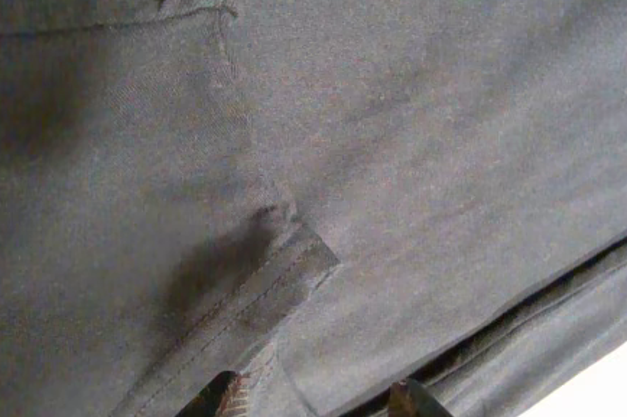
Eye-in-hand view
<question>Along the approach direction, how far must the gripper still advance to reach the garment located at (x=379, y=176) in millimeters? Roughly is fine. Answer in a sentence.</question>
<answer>Along where the gripper points, the separation between its tips and the garment is 88 mm.</answer>
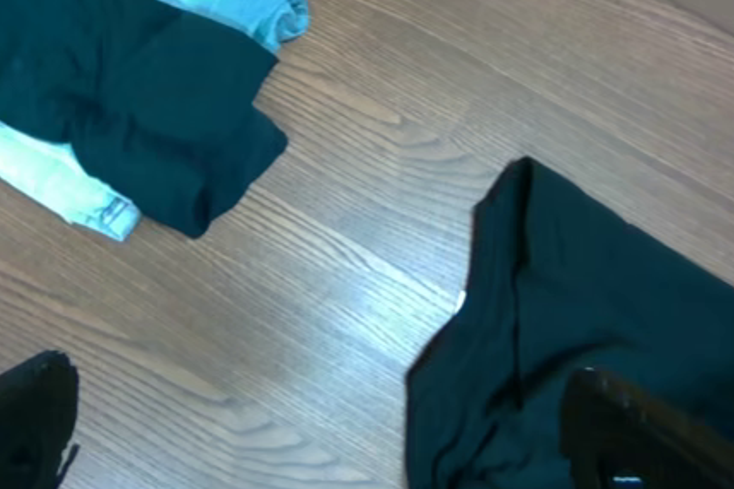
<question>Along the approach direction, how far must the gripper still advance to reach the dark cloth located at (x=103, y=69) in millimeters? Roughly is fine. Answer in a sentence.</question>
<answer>Along where the gripper points, the separation between its tips and the dark cloth located at (x=103, y=69) is 368 mm.</answer>
